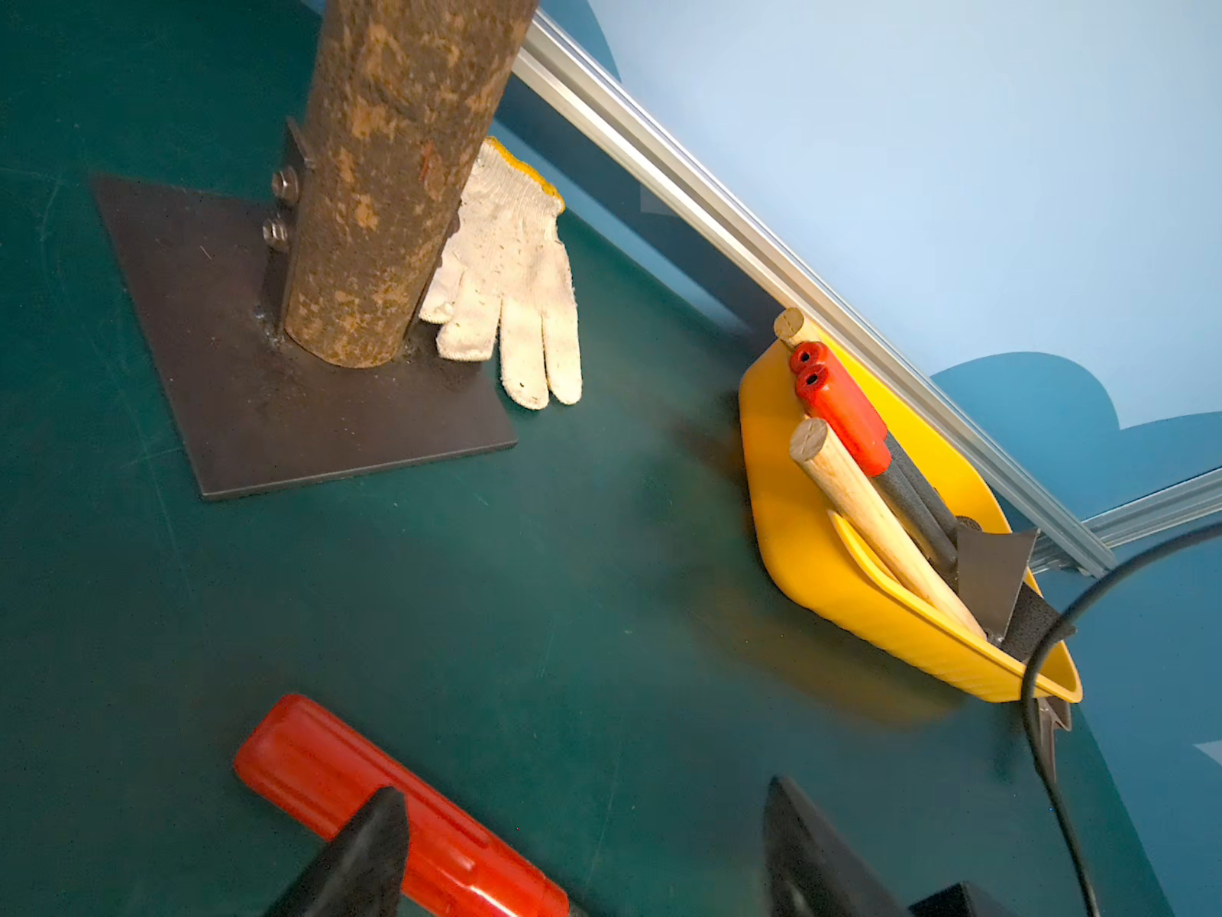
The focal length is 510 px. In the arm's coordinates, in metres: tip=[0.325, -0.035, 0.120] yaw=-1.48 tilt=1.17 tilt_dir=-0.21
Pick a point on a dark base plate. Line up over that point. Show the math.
Dark base plate: pixel (280, 418)
Going straight down, the gripper lands at: (399, 828)
Offset right in the image ~ -0.074 m
Offset up in the image ~ 0.127 m
Image right, in the arm's axes = (cos(yaw), sin(yaw)) = (cos(-1.48), sin(-1.48)) = (0.091, -0.996)
Image up, in the arm's axes = (-sin(yaw), cos(yaw)) = (0.996, 0.091)
Move = offset right * image right + offset up * image up = -0.074 * (0.091, -0.996) + 0.127 * (0.996, 0.091) = (0.120, 0.085) m
Target = tip + move = (0.325, -0.035) + (0.120, 0.085) = (0.445, 0.050) m
Length of the move = sqrt(0.120**2 + 0.085**2) = 0.147 m
Lined up before the move (within 0.02 m)? 0.147 >= 0.02, so no
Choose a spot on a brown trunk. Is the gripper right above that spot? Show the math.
Brown trunk: pixel (412, 65)
Going straight down, the gripper lands at: (399, 828)
Offset right in the image ~ -0.069 m, after correcting for the viewing angle (in raw pixels, the point is right of the landing spot)
Offset up in the image ~ 0.160 m
Image right, in the arm's axes = (cos(yaw), sin(yaw)) = (cos(-1.48), sin(-1.48)) = (0.091, -0.996)
Image up, in the arm's axes = (-sin(yaw), cos(yaw)) = (0.996, 0.091)
Move = offset right * image right + offset up * image up = -0.069 * (0.091, -0.996) + 0.160 * (0.996, 0.091) = (0.153, 0.083) m
Target = tip + move = (0.325, -0.035) + (0.153, 0.083) = (0.478, 0.048) m
Length of the move = sqrt(0.153**2 + 0.083**2) = 0.174 m
Lined up (within 0.02 m)? 0.174 >= 0.02, so no
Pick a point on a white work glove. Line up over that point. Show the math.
White work glove: pixel (504, 278)
Going straight down, the gripper lands at: (399, 828)
Offset right in the image ~ 0.008 m
Offset up in the image ~ 0.274 m
Image right, in the arm's axes = (cos(yaw), sin(yaw)) = (cos(-1.48), sin(-1.48)) = (0.091, -0.996)
Image up, in the arm's axes = (-sin(yaw), cos(yaw)) = (0.996, 0.091)
Move = offset right * image right + offset up * image up = 0.008 * (0.091, -0.996) + 0.274 * (0.996, 0.091) = (0.274, 0.017) m
Target = tip + move = (0.325, -0.035) + (0.274, 0.017) = (0.599, -0.018) m
Length of the move = sqrt(0.274**2 + 0.017**2) = 0.275 m
Lined up before the move (within 0.02 m)? 0.275 >= 0.02, so no
